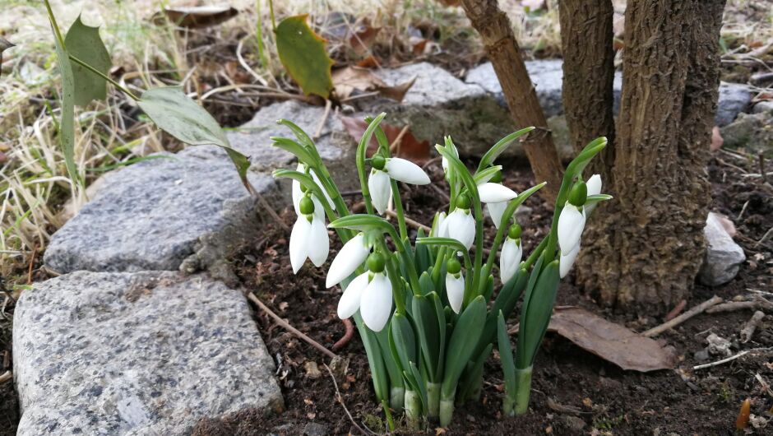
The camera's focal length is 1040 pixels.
whats closer to the camera the cluster of snowdrops or the gray speckled stone @ (161, 217) -> The cluster of snowdrops
I wonder if the green leaf @ (189, 123) is further away from the camera than the dry brown leaf @ (610, 340). -> No
Is it the surface at (284, 351) or the strap-shaped leaf @ (463, 344) that's closer to the camera? -> The strap-shaped leaf @ (463, 344)
Can you tell how far the surface at (192, 310) is from the camera? Give it in centimetres. -> 52.7 centimetres
